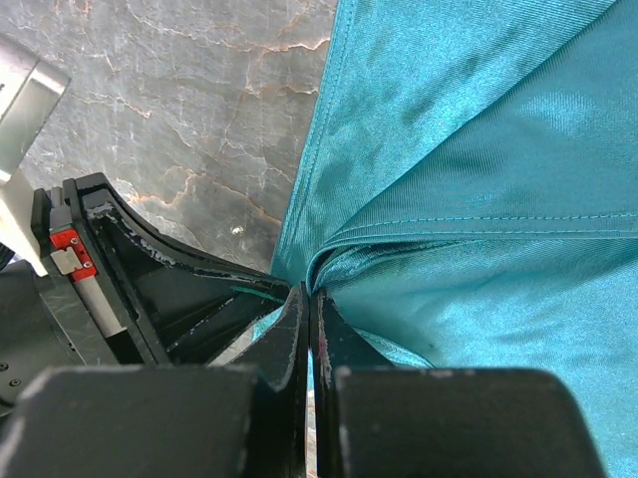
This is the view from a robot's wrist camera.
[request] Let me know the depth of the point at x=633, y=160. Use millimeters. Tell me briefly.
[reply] Looking through the camera, the point at x=633, y=160 is about 137 millimeters away.
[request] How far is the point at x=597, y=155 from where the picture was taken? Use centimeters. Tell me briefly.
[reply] The range from the camera to the point at x=597, y=155 is 14.3 centimeters.
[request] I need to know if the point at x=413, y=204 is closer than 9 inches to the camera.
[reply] Yes.
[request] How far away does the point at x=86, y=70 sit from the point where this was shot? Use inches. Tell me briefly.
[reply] The camera sees the point at x=86, y=70 at a depth of 10.9 inches.
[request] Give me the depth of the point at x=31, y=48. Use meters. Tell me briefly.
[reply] The point at x=31, y=48 sits 0.305 meters from the camera.
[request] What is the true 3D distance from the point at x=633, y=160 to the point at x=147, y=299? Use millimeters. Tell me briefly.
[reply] The distance from the point at x=633, y=160 to the point at x=147, y=299 is 202 millimeters.
